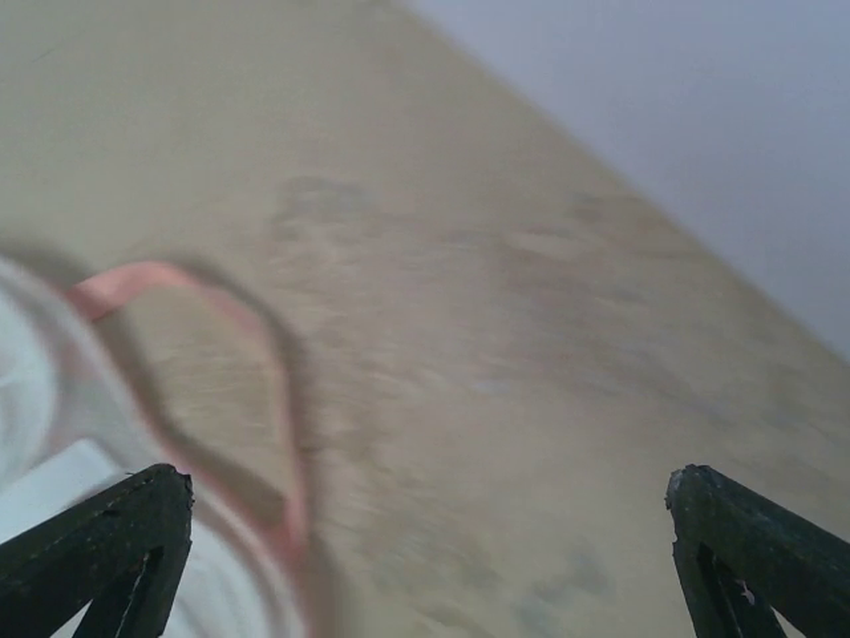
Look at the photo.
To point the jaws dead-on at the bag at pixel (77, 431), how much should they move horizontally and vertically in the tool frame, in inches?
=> left 6.9 in; down 3.6 in
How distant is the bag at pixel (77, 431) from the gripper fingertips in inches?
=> about 9.4 in
